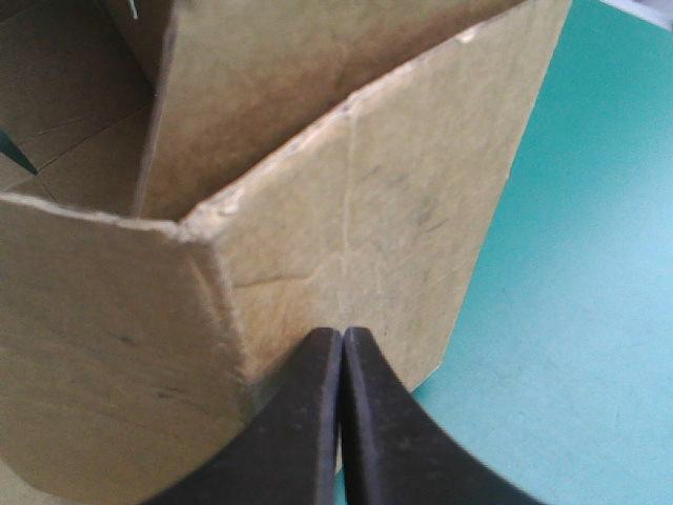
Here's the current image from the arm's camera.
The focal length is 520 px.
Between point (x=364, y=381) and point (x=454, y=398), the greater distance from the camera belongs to point (x=454, y=398).
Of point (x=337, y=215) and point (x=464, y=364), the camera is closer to point (x=337, y=215).
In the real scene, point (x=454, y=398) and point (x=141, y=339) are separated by 19.0cm, point to point.
